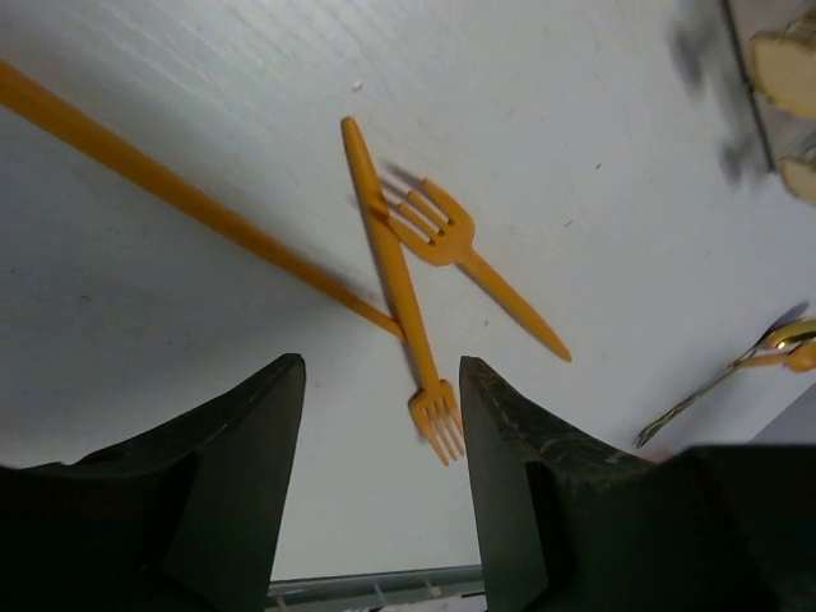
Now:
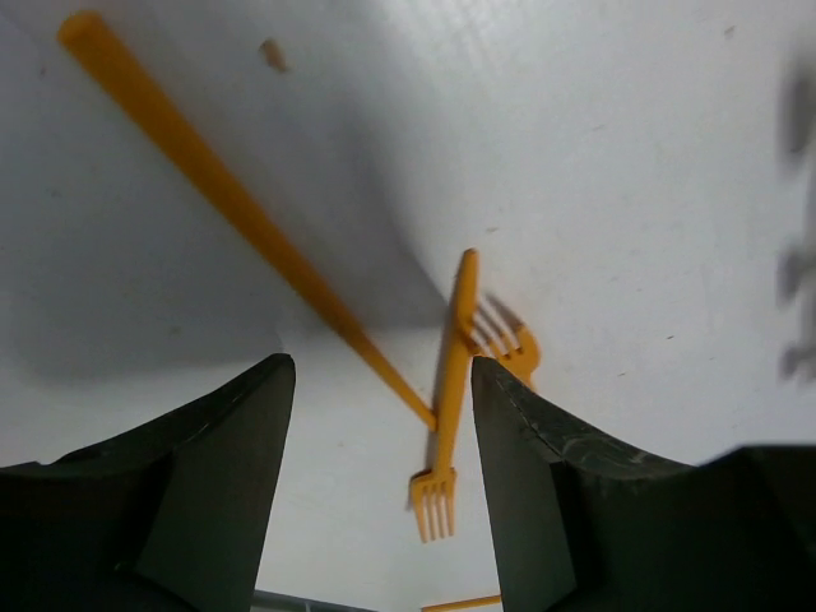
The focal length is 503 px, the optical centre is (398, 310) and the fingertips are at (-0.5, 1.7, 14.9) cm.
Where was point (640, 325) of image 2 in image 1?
[562, 160]
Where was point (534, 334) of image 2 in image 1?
[458, 200]
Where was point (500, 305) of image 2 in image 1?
[405, 174]
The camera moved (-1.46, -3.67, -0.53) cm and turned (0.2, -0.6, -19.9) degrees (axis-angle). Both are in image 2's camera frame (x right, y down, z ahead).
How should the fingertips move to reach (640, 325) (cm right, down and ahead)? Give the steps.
Match in image 1: (562, 160)
Lens distortion: small
Without the rotation = (562, 160) rotated by (-0.2, 0.6, 19.9) degrees = (609, 227)
Parallax in y = 227 - 325 = -98 px
Pixels from centre = 227 - 310 = -83 px
Depth = (focal length * move down - pixels from centre * move ahead) / parallax = (503 * (-3.67) - (-83) * (-0.53)) / (-98) = (-1846.01 - 43.99) / (-98) = -1890 / (-98) = 19.3 cm
Right of the camera = (x - centre x) * depth / focal length = (640 - 398) * 19.3 / 503 = 9.3 cm
Down from the camera = (y - centre y) * depth / focal length = (325 - 310) * 19.3 / 503 = 0.6 cm
Offset = (right, down, depth) - fingertips = (9.3, 0.6, 19.3) - (-0.5, 1.7, 14.9) = (9.8, -1.1, 4.4) cm
Between the fingers? no
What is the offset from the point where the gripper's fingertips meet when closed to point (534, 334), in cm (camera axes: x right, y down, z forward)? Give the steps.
Match in image 1: (458, 200)
Lens distortion: small
Without the rotation = (458, 200) rotated by (-0.2, 0.6, 19.9) degrees = (497, 230)
Parallax in y = 230 - 334 = -104 px
Pixels from centre = 230 - 310 = -80 px
Depth = (focal length * move down - pixels from centre * move ahead) / parallax = (503 * (-3.67) - (-80) * (-0.53)) / (-104) = (-1846.01 - 42.4) / (-104) = -1888.41 / (-104) = 18.2 cm
Right of the camera = (x - centre x) * depth / focal length = (534 - 398) * 18.2 / 503 = 4.9 cm
Down from the camera = (y - centre y) * depth / focal length = (334 - 310) * 18.2 / 503 = 0.9 cm
Offset = (right, down, depth) - fingertips = (4.9, 0.9, 18.2) - (-0.5, 1.7, 14.9) = (5.4, -0.8, 3.3) cm
Between the fingers? no
